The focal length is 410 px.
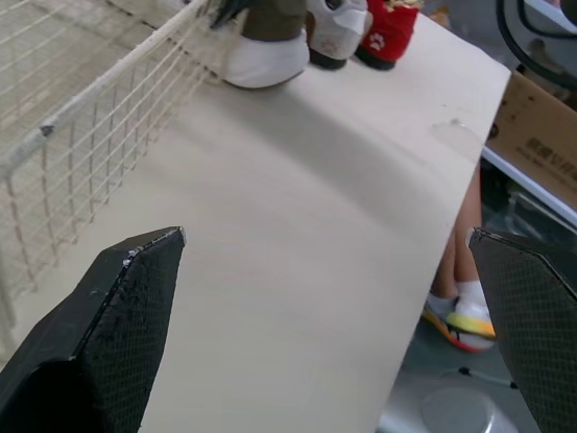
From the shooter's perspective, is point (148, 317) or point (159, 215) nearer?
point (148, 317)

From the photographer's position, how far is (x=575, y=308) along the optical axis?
6.4 centimetres

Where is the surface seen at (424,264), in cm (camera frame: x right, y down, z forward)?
(9.9, 3.5, 29.8)

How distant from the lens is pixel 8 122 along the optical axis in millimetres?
241

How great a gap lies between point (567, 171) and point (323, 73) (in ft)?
4.167

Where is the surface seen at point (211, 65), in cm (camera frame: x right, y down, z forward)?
(-6.0, -11.9, 32.0)

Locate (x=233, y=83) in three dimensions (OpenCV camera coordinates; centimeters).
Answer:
(-4.6, -11.1, 34.3)

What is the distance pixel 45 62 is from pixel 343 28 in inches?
10.05

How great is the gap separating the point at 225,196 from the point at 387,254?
4.72 inches

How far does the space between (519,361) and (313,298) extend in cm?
16.8

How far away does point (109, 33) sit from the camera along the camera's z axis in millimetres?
317

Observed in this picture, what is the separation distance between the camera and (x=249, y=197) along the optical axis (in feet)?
0.902

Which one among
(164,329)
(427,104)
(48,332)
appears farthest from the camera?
(427,104)

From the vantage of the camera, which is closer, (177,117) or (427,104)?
(177,117)

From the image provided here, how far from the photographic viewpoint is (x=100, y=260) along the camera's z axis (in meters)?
0.073

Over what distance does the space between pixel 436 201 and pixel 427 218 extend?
1.12 inches

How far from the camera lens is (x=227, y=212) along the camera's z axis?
0.261 metres

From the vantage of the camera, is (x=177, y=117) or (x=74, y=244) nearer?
(x=74, y=244)

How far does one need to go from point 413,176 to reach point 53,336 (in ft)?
1.113

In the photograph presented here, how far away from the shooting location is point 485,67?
589mm

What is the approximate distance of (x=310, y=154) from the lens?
32.5 cm

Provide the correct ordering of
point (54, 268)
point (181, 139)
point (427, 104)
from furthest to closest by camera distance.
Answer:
point (427, 104), point (181, 139), point (54, 268)

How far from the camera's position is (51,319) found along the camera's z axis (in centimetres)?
6.2
